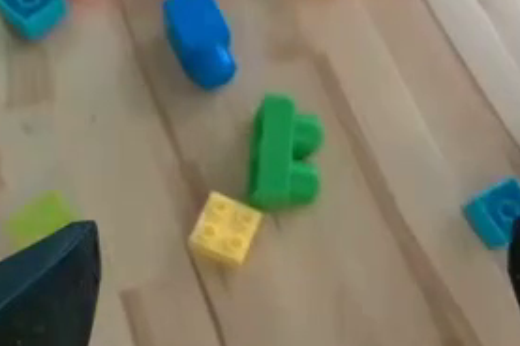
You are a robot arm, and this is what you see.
If you use the blue brick seen at x=500, y=205 as a reference, is the yellow brick seen at x=229, y=220 on the left or the right in the photo?
left

With the gripper camera view in mind, would the yellow brick seen at x=229, y=220 be wider than 2 centimeters?
yes

